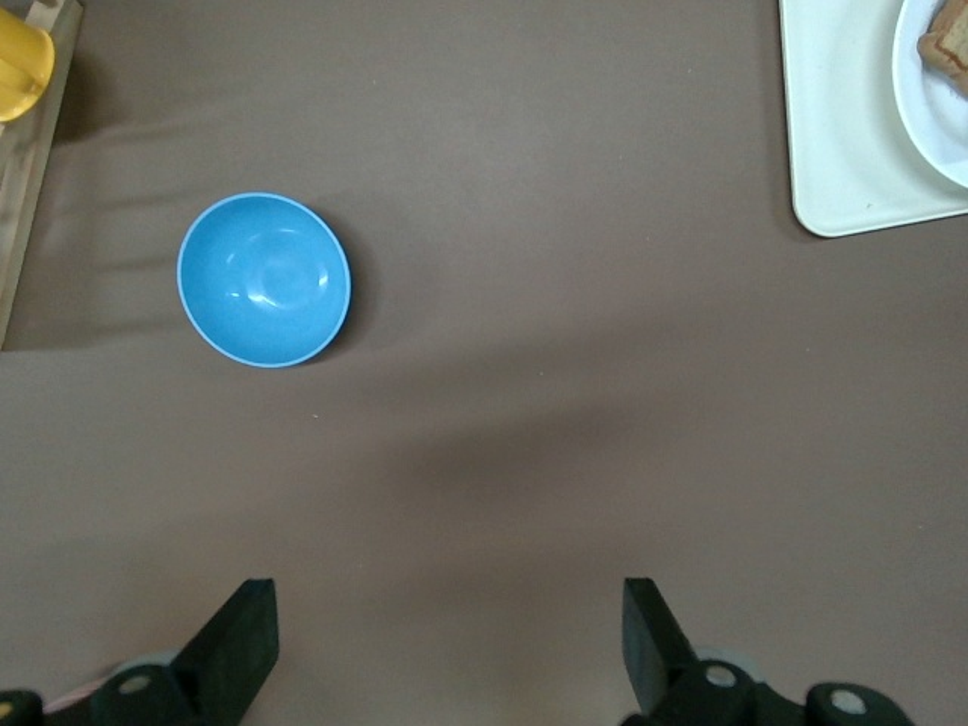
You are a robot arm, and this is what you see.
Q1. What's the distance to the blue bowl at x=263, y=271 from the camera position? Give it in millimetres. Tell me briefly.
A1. The blue bowl at x=263, y=271 sits 489 millimetres from the camera.

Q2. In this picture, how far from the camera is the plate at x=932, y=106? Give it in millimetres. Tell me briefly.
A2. From the viewpoint of this photo, the plate at x=932, y=106 is 466 millimetres away.

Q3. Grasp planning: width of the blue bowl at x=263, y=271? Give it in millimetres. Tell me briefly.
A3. The blue bowl at x=263, y=271 measures 132 millimetres across.

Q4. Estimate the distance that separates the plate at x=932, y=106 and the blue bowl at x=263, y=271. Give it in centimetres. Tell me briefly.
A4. The plate at x=932, y=106 and the blue bowl at x=263, y=271 are 55.9 centimetres apart.

